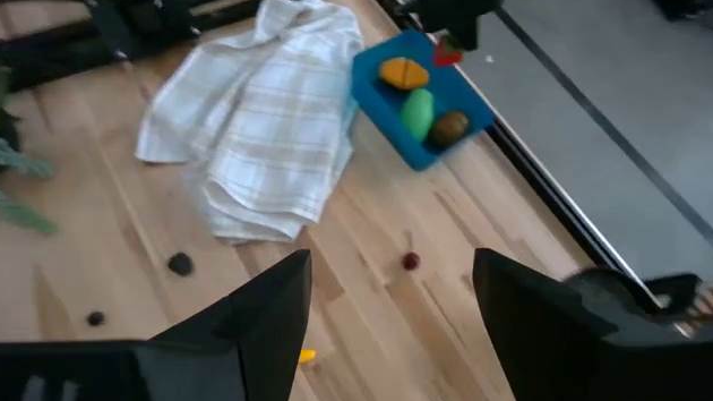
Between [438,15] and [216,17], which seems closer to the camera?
[438,15]

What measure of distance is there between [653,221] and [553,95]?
2.467 feet

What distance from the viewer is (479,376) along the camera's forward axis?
432 millimetres

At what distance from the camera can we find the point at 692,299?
45.3 cm

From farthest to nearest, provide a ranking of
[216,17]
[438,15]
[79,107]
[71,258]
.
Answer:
[216,17], [79,107], [71,258], [438,15]

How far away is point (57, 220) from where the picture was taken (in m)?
0.435

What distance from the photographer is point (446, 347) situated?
0.440 meters

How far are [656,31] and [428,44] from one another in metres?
2.505

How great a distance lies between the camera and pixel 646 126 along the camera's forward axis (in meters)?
1.860

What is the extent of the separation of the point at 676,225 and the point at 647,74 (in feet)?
3.050

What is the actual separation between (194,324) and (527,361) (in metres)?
0.067

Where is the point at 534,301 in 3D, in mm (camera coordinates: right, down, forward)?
(36, 21, 73)

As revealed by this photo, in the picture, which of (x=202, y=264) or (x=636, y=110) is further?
(x=636, y=110)

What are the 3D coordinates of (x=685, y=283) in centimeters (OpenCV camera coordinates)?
(43.9, 11.1, 47.7)

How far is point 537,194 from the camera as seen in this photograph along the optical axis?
54.0cm

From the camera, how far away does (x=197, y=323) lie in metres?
0.064

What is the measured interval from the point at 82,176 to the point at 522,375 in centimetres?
54.2

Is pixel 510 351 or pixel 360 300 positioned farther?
pixel 360 300

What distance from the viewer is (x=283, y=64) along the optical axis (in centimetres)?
52.5

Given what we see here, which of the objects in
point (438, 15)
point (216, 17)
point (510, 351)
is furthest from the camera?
point (216, 17)

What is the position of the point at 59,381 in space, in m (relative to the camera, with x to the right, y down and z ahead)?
(-0.030, 0.018, 0.037)

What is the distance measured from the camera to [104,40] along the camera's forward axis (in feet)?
1.686

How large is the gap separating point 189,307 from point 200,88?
301 millimetres
